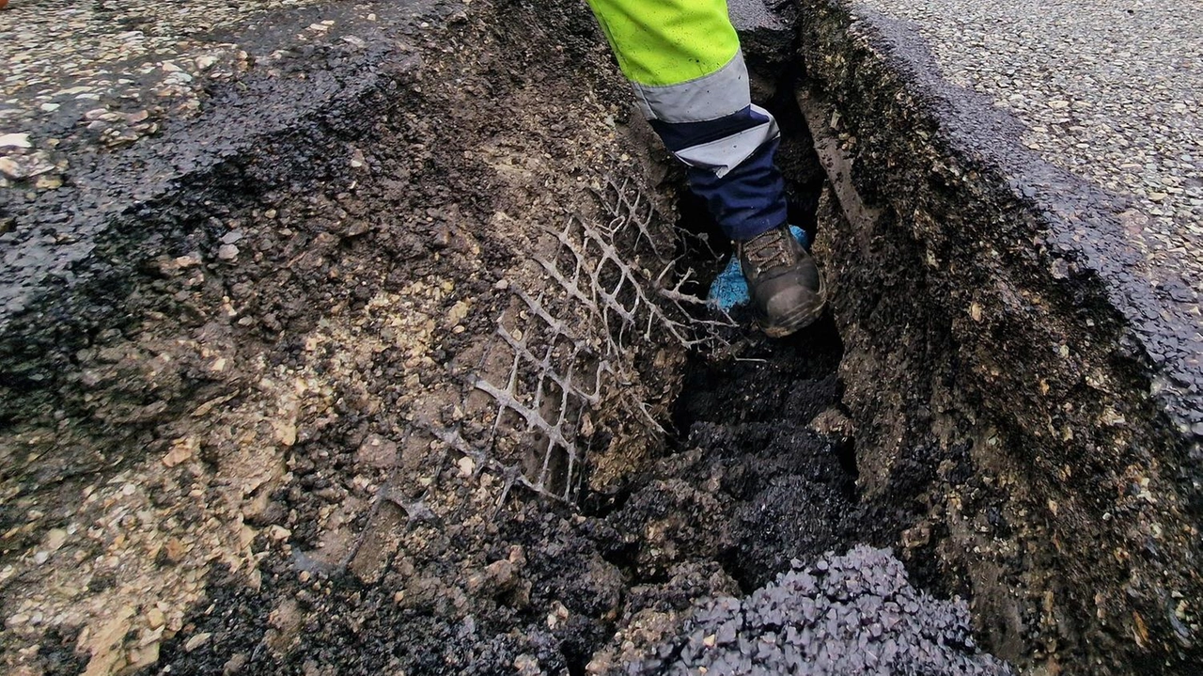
How far does pixel x=351, y=263 lie from the point of view of this shot? Answer: ~1.13 metres.
quick check: the work boot located at x=781, y=282 or the plastic geogrid mesh located at x=579, y=344 closer to cam? Answer: The plastic geogrid mesh.
checking depth order, pixel x=621, y=171 or pixel x=33, y=455 nearer the camera? Answer: Pixel x=33, y=455.
Quick one: depth of pixel x=494, y=544? Answer: ~1.05 metres.
